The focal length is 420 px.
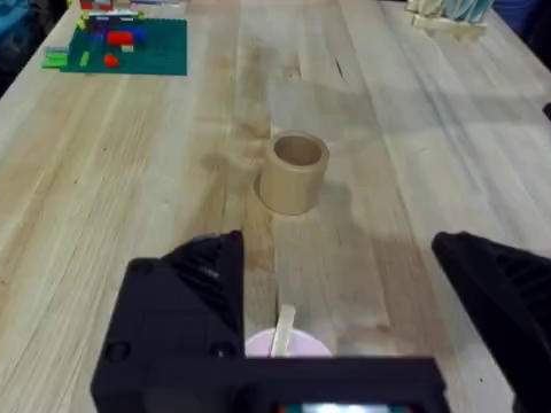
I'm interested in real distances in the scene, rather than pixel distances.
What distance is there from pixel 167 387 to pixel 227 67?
0.474m

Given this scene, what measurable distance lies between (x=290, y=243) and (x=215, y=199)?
82 mm

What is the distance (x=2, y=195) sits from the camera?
362mm

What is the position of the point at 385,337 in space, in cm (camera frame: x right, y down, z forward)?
(8.2, 9.9, 32.2)

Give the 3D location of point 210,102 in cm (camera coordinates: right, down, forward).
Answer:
(-7.4, -11.8, 47.1)

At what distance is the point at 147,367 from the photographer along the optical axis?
99 millimetres

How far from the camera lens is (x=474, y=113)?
0.491 metres

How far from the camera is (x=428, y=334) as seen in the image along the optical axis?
0.326m

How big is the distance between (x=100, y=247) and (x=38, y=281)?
2.08 inches

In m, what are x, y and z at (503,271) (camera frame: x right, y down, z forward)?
(0.078, 0.022, 0.150)

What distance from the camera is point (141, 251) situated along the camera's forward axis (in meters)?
0.337

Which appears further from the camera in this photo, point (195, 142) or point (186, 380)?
point (195, 142)

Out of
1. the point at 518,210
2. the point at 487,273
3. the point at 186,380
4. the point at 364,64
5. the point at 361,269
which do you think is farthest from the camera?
the point at 364,64

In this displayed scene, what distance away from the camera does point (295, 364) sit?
0.307ft

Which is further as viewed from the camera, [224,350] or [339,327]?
[339,327]

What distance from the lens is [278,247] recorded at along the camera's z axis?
14.21 inches

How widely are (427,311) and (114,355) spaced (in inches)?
11.21

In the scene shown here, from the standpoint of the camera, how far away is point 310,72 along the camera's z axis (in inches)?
20.42

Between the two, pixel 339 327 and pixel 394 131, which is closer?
pixel 339 327

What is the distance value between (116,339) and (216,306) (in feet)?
0.100

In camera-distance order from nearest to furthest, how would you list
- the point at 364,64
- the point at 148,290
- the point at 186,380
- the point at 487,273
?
1. the point at 186,380
2. the point at 148,290
3. the point at 487,273
4. the point at 364,64

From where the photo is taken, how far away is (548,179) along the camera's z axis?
427 mm

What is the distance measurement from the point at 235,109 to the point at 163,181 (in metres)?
0.129
